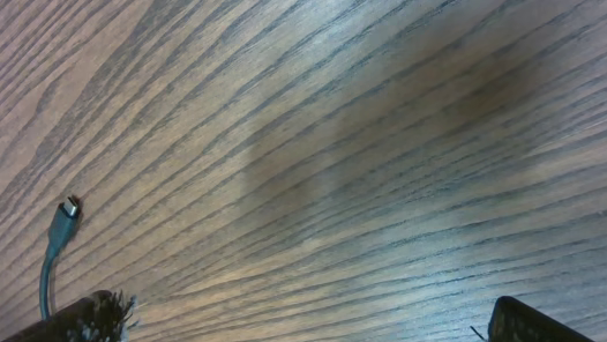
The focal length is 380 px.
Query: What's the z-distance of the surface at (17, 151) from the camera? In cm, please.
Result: 19.7
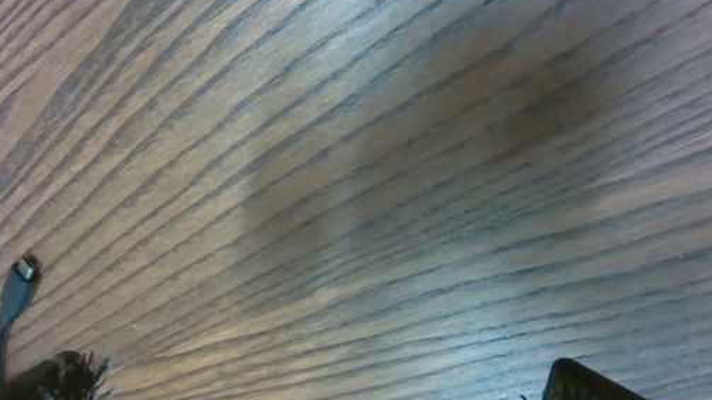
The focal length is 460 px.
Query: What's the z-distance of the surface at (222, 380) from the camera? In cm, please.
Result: 19.0
